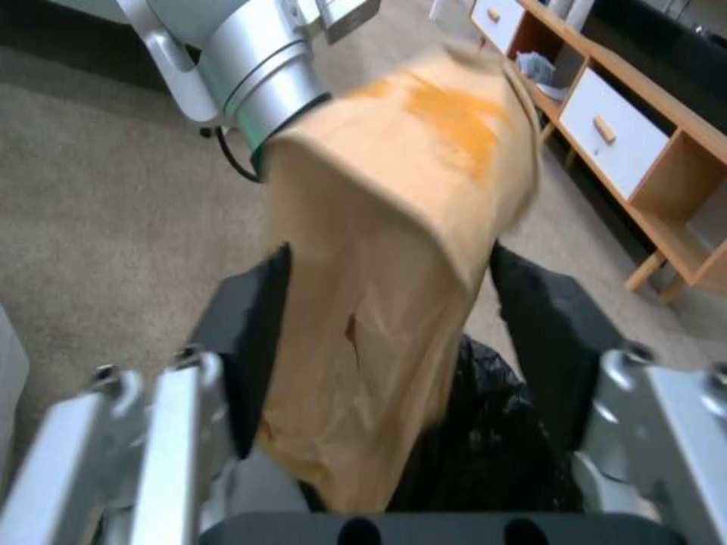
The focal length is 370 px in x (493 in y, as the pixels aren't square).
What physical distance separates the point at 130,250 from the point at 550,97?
68.19 inches

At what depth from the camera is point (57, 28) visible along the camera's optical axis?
3.140 feet

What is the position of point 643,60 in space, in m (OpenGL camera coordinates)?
(1.196, 0.683, -1.567)

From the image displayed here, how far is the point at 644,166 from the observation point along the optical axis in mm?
1224

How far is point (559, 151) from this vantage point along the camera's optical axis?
181.6 cm

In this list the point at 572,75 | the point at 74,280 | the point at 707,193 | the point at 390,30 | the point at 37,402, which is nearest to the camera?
the point at 37,402

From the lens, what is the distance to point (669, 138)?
1180 mm

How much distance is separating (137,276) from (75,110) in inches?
16.45

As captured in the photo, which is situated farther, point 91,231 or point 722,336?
point 722,336

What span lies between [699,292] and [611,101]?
2.176 ft

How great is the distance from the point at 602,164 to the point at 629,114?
14.6 centimetres

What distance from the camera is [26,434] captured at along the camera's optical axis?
454 mm

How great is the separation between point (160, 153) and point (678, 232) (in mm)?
1598

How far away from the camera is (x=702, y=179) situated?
4.051 ft

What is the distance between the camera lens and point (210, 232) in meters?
0.74

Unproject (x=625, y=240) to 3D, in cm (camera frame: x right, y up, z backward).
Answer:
(105.7, 9.9, -147.6)

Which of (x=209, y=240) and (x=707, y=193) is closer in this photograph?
(x=209, y=240)

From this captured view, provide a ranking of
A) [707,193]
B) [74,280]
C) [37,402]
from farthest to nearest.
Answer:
[707,193] → [74,280] → [37,402]

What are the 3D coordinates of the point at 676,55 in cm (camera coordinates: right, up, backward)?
(124.4, 64.9, -146.0)

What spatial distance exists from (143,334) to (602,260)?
4.578 feet

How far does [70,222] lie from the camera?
2.112 ft

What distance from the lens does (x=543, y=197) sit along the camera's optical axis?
142.7cm

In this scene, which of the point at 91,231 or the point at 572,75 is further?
the point at 572,75
